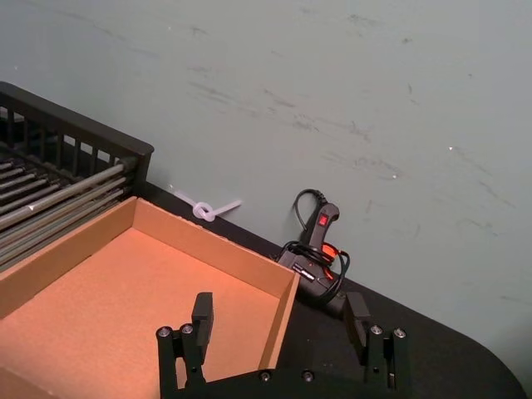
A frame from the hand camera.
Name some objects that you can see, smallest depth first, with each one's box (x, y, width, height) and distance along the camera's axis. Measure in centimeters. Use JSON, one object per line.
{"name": "cardboard box", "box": [0, 198, 298, 201], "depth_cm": 26.0}
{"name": "black dish rack", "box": [0, 82, 154, 190], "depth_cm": 39.0}

